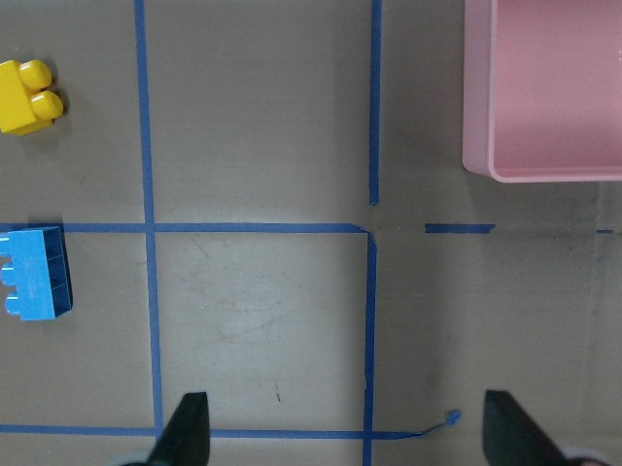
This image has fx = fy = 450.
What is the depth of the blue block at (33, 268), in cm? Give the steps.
Real span ≈ 9.5 cm
Endpoints: (29, 229), (40, 320)
Apparent span = √((40 - 29)² + (320 - 229)²) = 92 px
Distance from the camera = focal length · real span / apparent span = 450 · 9.5 / 92 = 46.5 cm
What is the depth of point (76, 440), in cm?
52.3
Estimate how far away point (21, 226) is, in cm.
48.7
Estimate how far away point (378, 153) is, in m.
0.47
